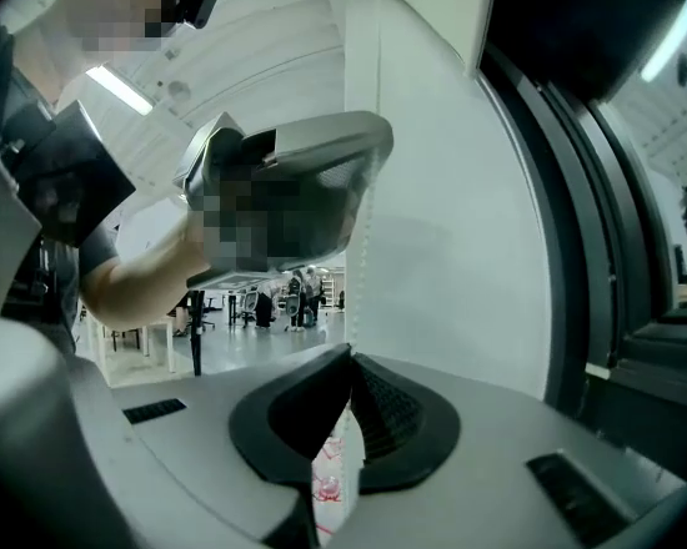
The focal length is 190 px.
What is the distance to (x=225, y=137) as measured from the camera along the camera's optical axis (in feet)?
0.355

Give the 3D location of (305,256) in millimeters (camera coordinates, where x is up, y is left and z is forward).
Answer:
(13, 29, 140)

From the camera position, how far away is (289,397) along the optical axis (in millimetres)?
69

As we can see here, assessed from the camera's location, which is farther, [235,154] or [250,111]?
[250,111]

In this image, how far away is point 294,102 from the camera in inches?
48.98

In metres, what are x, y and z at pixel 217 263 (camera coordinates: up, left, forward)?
(0.007, 0.099, 0.135)

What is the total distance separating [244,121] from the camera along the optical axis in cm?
139.6

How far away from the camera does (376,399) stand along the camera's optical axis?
0.084 metres

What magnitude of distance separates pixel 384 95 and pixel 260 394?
15.22 inches

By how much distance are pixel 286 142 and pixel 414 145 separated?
19.7 cm

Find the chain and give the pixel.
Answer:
[364,262]

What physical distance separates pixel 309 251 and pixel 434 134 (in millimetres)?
236

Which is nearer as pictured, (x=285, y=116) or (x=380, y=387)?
(x=380, y=387)

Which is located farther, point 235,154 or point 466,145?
point 466,145

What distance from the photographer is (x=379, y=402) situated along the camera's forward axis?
0.083m

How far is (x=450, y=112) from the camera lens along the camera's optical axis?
0.634 feet

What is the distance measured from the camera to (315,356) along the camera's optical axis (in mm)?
99

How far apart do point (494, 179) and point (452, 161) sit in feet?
0.188
